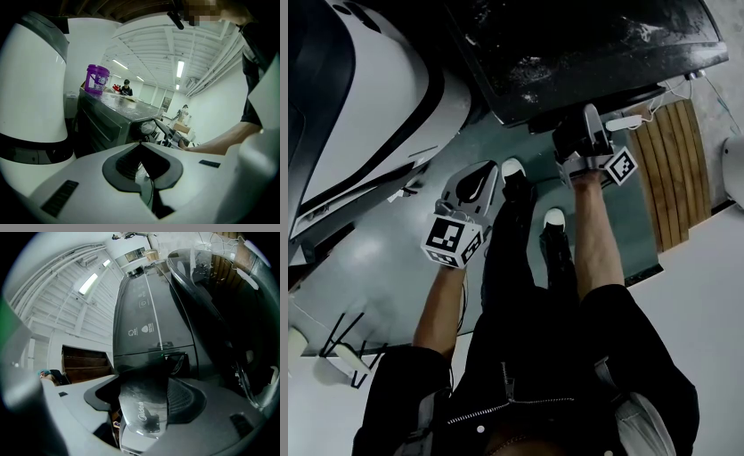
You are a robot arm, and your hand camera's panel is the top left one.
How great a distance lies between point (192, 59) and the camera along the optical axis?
1.46m

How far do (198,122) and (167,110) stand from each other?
263.1cm

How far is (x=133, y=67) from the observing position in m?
3.75

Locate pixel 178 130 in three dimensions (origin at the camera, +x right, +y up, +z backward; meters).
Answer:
(1.605, -0.794, -2.454)

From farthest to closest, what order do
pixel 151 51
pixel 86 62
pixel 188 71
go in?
pixel 188 71, pixel 151 51, pixel 86 62

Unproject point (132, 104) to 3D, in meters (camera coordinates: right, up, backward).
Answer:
(-0.042, 0.042, -0.406)

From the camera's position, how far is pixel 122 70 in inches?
166.30

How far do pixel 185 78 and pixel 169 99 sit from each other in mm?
1908

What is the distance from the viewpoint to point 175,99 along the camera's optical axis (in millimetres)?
4458

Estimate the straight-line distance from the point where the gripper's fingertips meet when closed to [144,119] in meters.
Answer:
0.11

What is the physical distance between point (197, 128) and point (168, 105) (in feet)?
9.08

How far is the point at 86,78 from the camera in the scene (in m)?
0.34

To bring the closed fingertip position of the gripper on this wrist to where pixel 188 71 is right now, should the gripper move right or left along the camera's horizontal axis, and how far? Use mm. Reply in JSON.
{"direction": "right", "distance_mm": 2067}

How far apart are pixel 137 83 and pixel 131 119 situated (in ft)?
16.31

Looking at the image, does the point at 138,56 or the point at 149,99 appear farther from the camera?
the point at 149,99

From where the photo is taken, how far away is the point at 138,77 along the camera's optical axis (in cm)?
437.5

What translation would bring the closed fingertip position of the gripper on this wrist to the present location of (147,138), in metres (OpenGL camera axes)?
(0.031, -0.075, -0.188)

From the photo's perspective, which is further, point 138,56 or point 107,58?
point 107,58

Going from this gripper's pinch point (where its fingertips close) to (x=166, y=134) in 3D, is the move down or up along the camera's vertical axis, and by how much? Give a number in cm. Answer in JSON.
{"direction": "down", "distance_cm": 4.3}

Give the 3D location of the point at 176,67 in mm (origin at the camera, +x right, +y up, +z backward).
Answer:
(1432, 1705, -2123)

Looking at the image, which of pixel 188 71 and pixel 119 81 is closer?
pixel 188 71

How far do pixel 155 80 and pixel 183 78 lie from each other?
1.96 metres

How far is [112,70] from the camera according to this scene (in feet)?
13.63

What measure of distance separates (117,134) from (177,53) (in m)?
2.62

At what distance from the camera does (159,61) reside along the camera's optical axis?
7.783ft

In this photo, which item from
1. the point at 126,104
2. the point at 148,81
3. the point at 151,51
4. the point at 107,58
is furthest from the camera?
the point at 148,81

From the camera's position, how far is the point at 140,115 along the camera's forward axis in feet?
0.76
